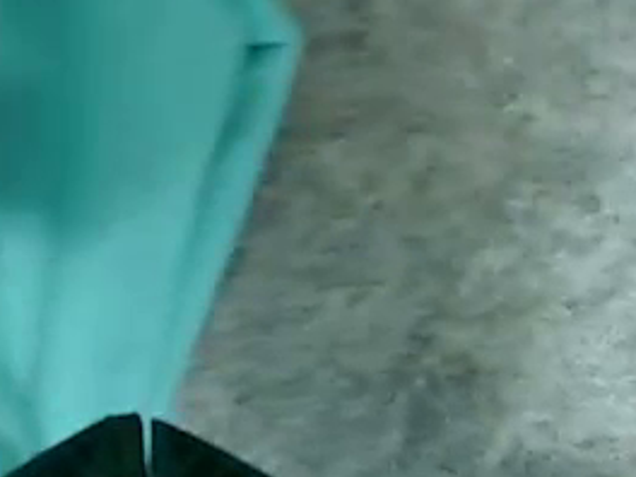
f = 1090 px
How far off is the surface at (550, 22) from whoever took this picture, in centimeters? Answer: Its depth is about 14.1 cm.
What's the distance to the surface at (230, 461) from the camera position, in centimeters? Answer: 12.3 cm, roughly.
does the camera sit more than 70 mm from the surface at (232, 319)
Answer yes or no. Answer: Yes.
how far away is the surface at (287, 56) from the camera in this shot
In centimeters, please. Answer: Somewhere near 13.1 cm.
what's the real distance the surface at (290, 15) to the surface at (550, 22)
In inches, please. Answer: roughly 1.4 in
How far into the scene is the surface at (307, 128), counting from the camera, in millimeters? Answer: Around 141 mm.
